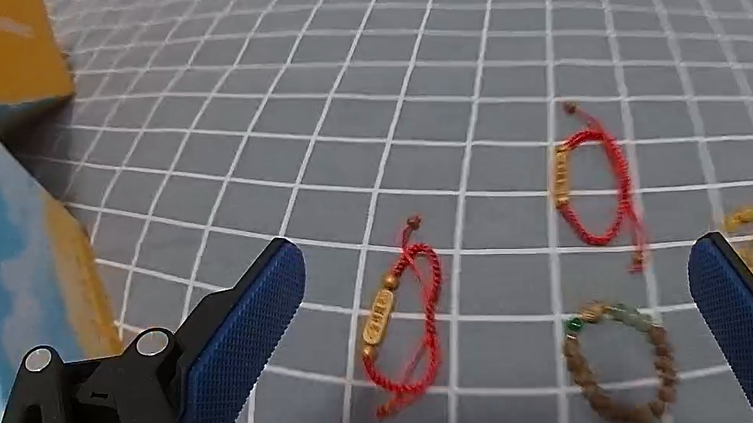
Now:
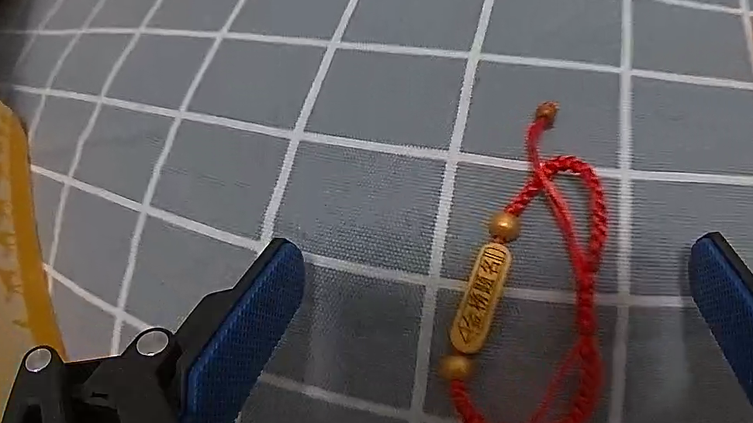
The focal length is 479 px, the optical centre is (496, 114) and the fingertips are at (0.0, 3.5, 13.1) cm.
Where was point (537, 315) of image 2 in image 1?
[406, 325]
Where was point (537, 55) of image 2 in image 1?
[411, 187]
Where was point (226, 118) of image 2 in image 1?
[238, 230]
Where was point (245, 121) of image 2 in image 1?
[249, 231]
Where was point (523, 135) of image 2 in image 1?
[400, 234]
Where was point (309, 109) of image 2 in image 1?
[286, 224]
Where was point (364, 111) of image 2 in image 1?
[316, 224]
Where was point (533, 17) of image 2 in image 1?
[410, 163]
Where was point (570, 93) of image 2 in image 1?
[428, 208]
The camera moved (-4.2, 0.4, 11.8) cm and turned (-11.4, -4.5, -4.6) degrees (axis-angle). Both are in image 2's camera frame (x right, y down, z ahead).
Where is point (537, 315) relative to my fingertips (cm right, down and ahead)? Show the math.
Same point in image 1: (406, 325)
Lens distortion: too large to triangulate
Depth by eye ≈ 11.4 cm
Right of the camera ≈ 1.1 cm
Down from the camera ≈ 5.1 cm
From the fingertips = (right, down, depth) − fingertips = (1.1, 5.1, 11.4) − (0.0, 3.5, 13.1) = (1.1, 1.6, -1.7) cm
If I closed now, would that point be between the fingertips? maybe
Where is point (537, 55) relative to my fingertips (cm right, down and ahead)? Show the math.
Same point in image 1: (411, 187)
Lens distortion: small
Without the rotation = (411, 187) rotated by (11.4, 4.5, 4.6) degrees = (448, 86)
Parallax in x = 448 − 537 = -89 px
Pixels from centre = 448 − 496 = -48 px
Depth = (focal length × move right − pixels from centre × move ahead) ÷ parallax = (479 × (-4.2) − (-48) × 11.8) ÷ (-89) = (-2011.8 − (-566.4)) ÷ (-89) = -1445.4 ÷ (-89) = 16.2 cm
Right of the camera = (x − centre x) × depth ÷ focal length = (537 − 496) × 16.2 ÷ 479 = 1.4 cm
Down from the camera = (y − centre y) × depth ÷ focal length = (55 − 114) × 16.2 ÷ 479 = -2.0 cm
From the fingertips = (right, down, depth) − fingertips = (1.4, -2.0, 16.2) − (0.0, 3.5, 13.1) = (1.4, -5.5, 3.1) cm
If I closed now, would that point be between the fingertips? no
